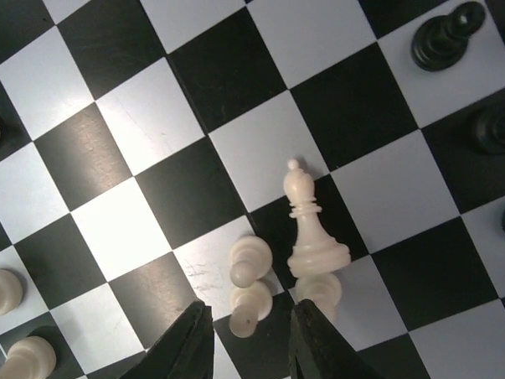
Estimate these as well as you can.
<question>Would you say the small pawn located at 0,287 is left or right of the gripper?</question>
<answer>left</answer>
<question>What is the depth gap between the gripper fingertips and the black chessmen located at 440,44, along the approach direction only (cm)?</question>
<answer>3.3 cm</answer>
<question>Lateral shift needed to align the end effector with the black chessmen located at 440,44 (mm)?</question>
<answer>54 mm right</answer>
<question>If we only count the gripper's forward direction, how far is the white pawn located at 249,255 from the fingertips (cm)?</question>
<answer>2.0 cm</answer>
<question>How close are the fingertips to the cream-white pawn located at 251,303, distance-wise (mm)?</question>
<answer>13 mm</answer>
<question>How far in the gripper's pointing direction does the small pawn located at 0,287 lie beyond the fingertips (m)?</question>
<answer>0.030 m</answer>
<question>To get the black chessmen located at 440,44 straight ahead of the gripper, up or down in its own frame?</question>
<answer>up</answer>
